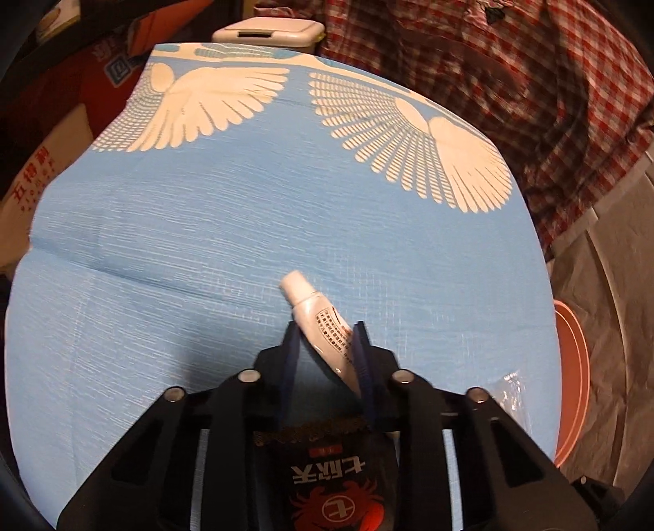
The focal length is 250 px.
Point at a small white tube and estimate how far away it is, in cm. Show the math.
Pixel: (322, 326)
Opposite edges: (310, 343), (343, 318)
Span in the image = √((343 − 310)² + (343 − 318)²) = 41 px
Physical span ≈ 2.0 cm
Distance from the camera = focal length × physical span / span in the image = 250 × 2.0 / 41 = 12.2 cm
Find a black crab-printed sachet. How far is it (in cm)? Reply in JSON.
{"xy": [334, 478], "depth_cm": 9.1}
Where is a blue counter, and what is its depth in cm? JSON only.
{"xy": [204, 245], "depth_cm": 13.1}
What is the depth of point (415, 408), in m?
0.06
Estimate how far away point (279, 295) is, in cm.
13.0
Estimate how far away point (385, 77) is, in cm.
49.0
